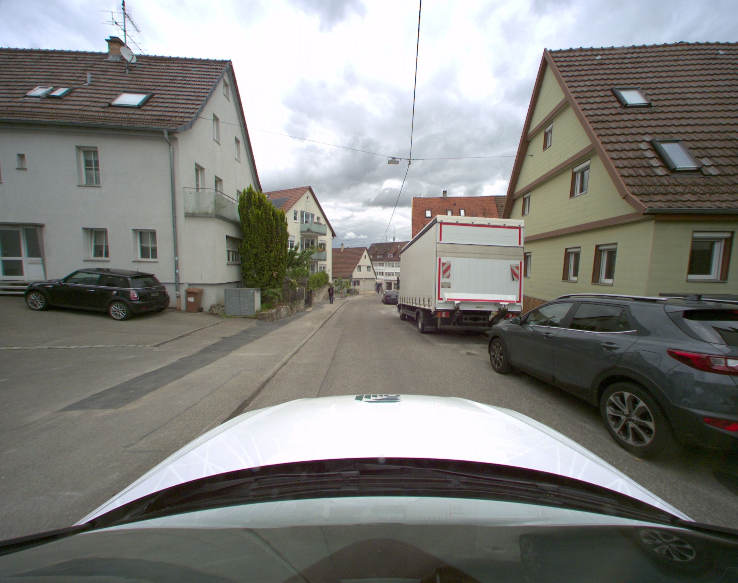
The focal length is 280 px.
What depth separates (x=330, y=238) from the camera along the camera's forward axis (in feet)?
111

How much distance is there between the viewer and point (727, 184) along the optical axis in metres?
6.75

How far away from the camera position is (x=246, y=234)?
12.4 m

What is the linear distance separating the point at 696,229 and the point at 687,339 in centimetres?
651

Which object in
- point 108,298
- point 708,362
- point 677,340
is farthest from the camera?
point 108,298

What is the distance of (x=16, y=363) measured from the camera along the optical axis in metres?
5.20

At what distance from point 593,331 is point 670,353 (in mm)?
847

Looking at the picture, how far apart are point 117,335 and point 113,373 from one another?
3176 millimetres

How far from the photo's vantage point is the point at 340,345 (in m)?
7.76

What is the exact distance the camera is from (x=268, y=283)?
41.5 ft

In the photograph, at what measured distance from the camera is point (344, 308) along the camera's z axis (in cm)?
2256

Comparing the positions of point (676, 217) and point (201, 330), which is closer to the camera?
point (676, 217)

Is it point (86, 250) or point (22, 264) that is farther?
point (22, 264)

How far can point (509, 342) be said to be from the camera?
16.0ft

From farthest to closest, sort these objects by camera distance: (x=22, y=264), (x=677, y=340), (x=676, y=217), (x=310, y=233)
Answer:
(x=310, y=233), (x=22, y=264), (x=676, y=217), (x=677, y=340)

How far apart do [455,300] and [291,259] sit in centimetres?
1030

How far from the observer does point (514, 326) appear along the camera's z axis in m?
4.83

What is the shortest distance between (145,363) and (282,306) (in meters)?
8.26

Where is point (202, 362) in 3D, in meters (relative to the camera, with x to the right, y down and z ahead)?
(-3.49, 1.45, 5.59)

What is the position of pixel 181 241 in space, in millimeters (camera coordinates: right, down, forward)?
(-7276, -1810, 10418)

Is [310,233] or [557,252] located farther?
[310,233]

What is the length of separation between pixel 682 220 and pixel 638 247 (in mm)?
912

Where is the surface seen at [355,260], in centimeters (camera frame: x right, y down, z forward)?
(-406, -623, 5864)
